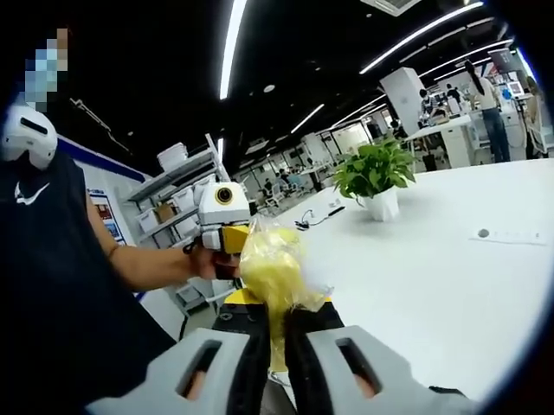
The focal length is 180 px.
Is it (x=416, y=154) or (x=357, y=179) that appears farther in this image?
(x=416, y=154)

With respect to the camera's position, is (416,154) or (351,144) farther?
(351,144)

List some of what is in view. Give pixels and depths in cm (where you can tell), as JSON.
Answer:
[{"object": "potted green plant", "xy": [375, 181], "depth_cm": 54.2}, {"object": "clear plastic bag", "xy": [274, 274]}, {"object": "counter", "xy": [434, 285]}]

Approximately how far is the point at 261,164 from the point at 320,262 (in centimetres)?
543.7

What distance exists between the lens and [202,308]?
2.15m

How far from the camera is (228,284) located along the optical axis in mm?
1187

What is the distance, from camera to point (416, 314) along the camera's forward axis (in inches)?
9.35

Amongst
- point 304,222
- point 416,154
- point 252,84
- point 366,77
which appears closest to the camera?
point 304,222

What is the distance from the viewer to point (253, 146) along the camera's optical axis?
18.661ft

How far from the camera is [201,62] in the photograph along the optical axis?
1.61 metres

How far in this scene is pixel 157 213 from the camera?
200.6 cm

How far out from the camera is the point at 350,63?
2.86m

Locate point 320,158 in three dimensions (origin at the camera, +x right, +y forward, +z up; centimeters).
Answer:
(133.1, 551.4, 142.9)

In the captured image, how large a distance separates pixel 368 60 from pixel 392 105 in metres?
2.02

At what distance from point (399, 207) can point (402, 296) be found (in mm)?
499

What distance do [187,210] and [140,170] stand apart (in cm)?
239.1

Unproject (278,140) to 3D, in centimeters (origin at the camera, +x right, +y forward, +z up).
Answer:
(-0.1, 576.9, 209.7)

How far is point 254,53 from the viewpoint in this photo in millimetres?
1866
